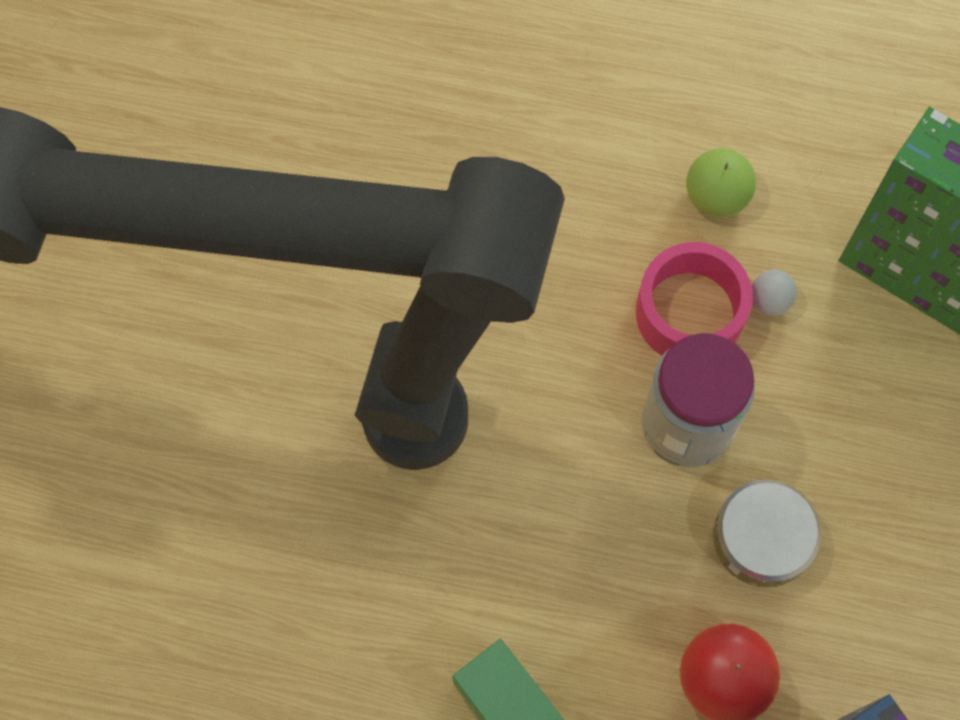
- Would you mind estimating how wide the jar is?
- 0.08m
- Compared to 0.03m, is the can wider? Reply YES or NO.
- YES
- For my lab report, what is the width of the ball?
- 0.04m
